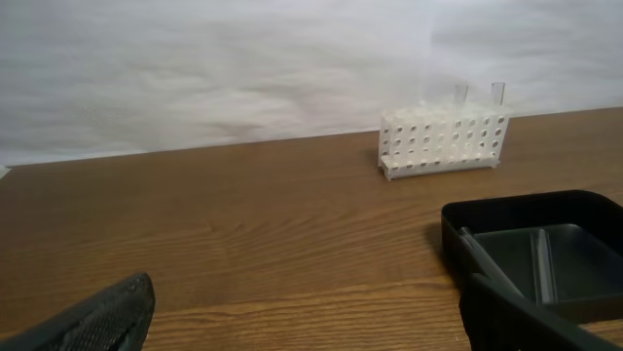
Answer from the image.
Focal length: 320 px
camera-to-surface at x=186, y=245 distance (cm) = 37.8
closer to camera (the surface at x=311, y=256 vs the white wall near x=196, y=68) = surface at x=311, y=256
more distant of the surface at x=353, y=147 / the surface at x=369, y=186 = surface at x=353, y=147
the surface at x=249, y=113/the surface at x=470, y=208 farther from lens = surface at x=249, y=113
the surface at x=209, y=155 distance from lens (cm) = 58.8
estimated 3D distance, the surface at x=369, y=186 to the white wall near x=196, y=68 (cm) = 36.1
